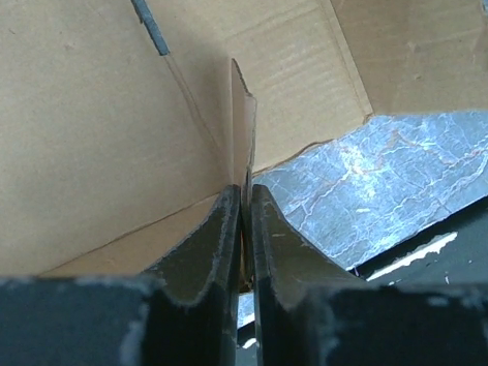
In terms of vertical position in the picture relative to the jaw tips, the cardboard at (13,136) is further up.
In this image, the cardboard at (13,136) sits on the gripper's left.
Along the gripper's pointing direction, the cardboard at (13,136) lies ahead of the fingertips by 30 mm.
